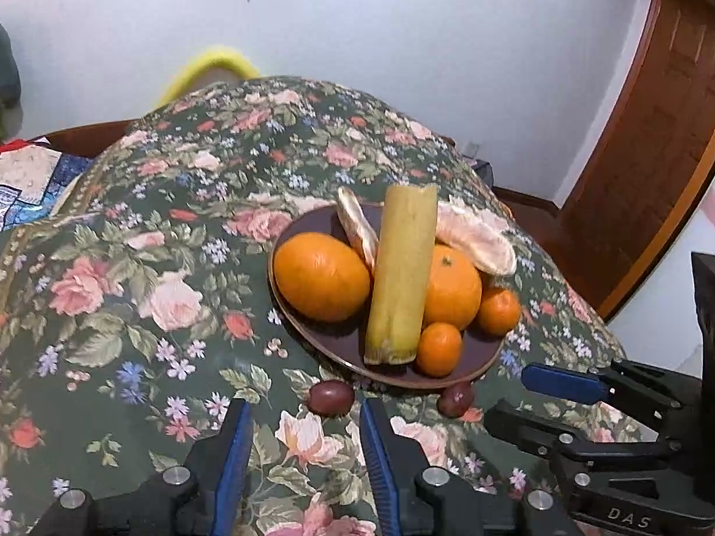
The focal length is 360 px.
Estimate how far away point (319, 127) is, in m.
0.49
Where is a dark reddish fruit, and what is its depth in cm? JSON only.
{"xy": [328, 398], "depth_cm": 19.4}
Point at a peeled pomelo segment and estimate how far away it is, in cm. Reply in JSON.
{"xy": [463, 231], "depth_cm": 24.9}
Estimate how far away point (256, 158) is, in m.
0.42
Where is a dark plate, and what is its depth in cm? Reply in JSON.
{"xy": [341, 343], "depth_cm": 23.4}
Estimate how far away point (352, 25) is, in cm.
105.2
